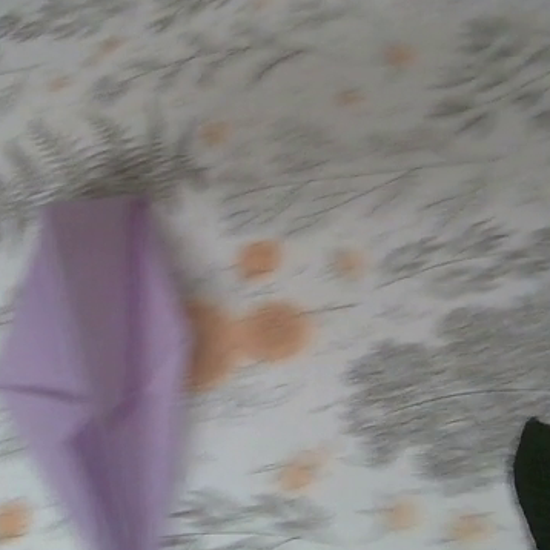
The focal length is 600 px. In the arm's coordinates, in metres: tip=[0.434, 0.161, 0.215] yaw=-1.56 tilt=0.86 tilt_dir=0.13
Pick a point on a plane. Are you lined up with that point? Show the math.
Plane: pixel (105, 369)
Spot straight below the gripper: (298, 477)
Gap right in the picture ~ -0.088 m
Gap up in the picture ~ 0.050 m
Picture right, in the arm's axes = (cos(yaw), sin(yaw)) = (cos(-1.56), sin(-1.56)) = (0.011, -1.000)
Picture up, in the arm's axes = (-sin(yaw), cos(yaw)) = (1.000, 0.011)
Move = gap right * picture right + gap up * picture up = -0.088 * (0.011, -1.000) + 0.050 * (1.000, 0.011) = (0.049, 0.089) m
Goal = tip + move = (0.434, 0.161) + (0.049, 0.089) = (0.483, 0.250) m
Length of the move = sqrt(0.049**2 + 0.089**2) = 0.102 m
Lined up (within 0.02 m)? 0.102 >= 0.02, so no
